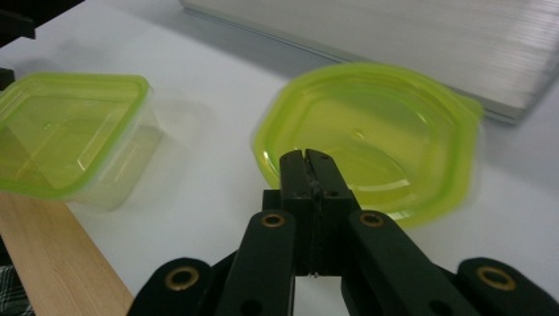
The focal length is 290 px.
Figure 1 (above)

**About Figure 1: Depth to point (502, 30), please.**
235 mm

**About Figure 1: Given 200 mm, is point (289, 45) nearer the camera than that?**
No

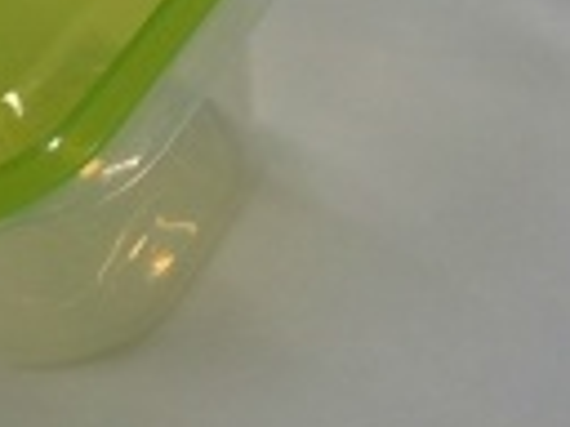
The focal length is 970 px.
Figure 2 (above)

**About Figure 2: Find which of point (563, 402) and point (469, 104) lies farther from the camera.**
Point (469, 104)

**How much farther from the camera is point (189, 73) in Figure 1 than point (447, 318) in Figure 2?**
137 mm

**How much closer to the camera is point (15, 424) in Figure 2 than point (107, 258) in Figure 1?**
30 mm

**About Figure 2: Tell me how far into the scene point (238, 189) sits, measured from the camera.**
191 mm

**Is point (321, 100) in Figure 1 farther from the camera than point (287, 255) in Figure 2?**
Yes

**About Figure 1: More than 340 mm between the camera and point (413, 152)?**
No

